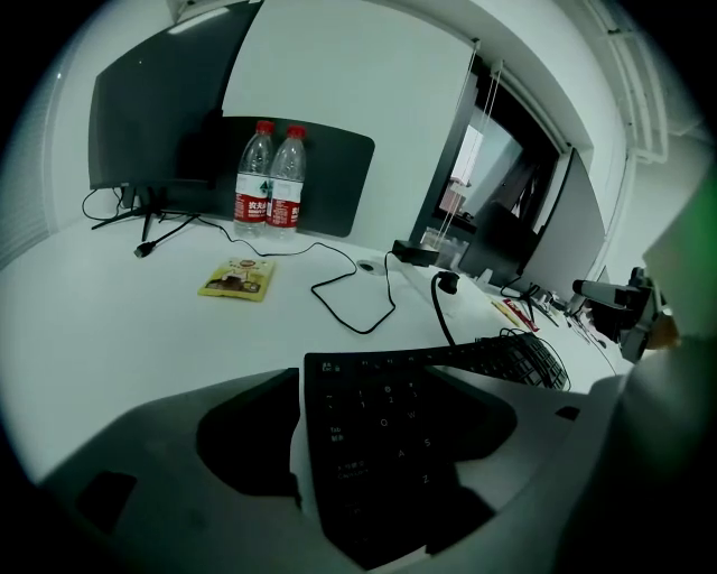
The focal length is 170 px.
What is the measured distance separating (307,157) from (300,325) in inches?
13.25

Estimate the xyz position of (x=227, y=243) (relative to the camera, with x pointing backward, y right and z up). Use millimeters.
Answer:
(-253, -238, 78)

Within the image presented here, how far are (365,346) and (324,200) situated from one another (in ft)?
1.065

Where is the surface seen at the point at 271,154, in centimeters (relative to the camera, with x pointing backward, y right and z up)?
(-23.5, -15.9, 23.7)

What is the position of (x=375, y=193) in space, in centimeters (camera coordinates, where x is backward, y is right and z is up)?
(-53.3, 5.1, 32.0)

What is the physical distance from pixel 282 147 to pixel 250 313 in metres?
0.281

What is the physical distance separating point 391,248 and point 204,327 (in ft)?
2.059

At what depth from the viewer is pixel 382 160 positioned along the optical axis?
47.7cm

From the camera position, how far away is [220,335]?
12.1 centimetres

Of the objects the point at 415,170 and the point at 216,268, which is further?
the point at 415,170

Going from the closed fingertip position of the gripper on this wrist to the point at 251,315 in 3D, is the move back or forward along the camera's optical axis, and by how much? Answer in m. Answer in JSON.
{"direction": "forward", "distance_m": 0.043}

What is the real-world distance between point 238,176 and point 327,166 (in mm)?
177

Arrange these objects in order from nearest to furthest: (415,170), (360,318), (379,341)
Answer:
1. (379,341)
2. (360,318)
3. (415,170)

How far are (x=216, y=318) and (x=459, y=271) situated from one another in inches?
23.05

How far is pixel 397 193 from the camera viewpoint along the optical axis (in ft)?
1.780

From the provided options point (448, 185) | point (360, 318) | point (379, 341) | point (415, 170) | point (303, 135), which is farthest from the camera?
point (448, 185)

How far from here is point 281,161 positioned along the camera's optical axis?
9.47 inches

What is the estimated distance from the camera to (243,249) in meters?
0.252

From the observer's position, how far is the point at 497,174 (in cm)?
70.2

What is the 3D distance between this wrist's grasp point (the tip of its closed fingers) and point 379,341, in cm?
6.9

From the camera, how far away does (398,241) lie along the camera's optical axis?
1.062 feet

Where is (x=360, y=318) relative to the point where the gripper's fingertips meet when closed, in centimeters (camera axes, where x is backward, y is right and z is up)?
(-9.0, -0.9, 1.5)

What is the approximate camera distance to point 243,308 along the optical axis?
15.6 cm

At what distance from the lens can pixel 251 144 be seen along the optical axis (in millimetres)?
212

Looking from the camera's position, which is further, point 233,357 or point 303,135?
point 303,135

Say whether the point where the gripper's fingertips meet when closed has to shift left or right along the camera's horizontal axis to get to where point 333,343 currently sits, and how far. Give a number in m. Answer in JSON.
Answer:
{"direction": "left", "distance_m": 0.035}

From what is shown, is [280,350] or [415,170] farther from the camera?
[415,170]
